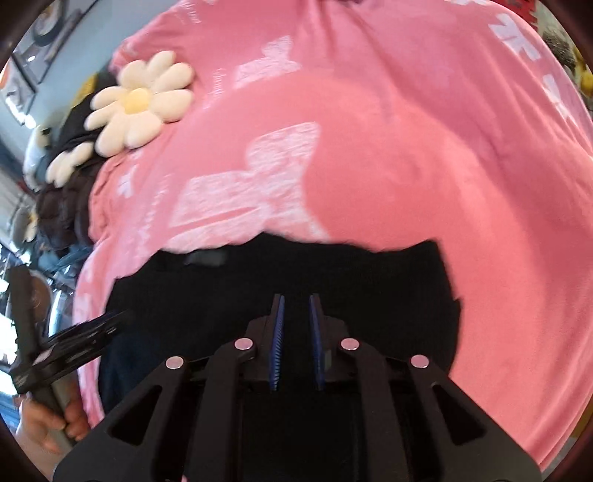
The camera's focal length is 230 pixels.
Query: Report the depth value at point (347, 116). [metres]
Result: Close to 0.295 metres.
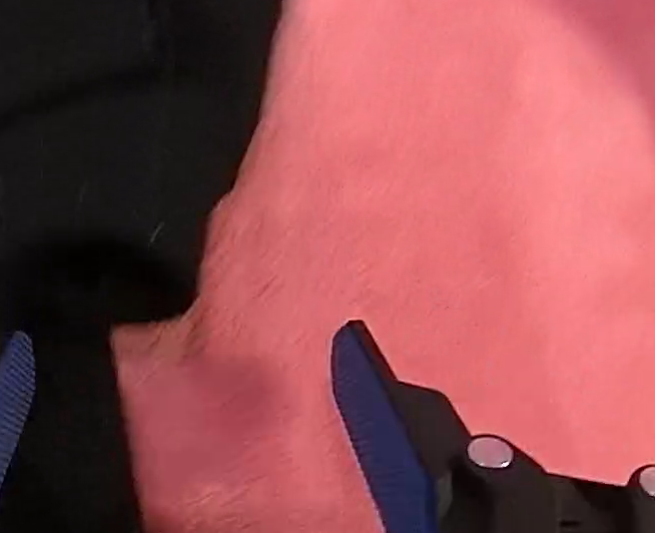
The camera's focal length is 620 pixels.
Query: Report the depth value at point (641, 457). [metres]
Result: Close to 0.140 metres.
